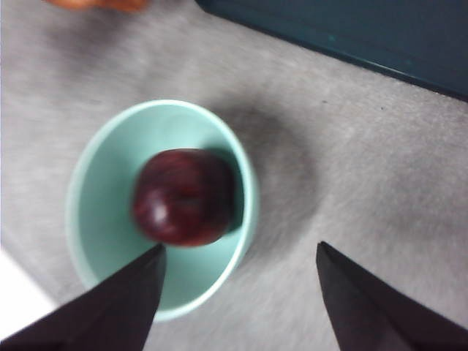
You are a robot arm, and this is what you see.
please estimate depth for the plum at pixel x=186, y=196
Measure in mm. 172mm.
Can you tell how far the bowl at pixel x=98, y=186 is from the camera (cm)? 20.1cm.
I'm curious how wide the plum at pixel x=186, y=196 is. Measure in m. 0.057m.
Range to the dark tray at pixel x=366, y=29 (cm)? 20.2cm.
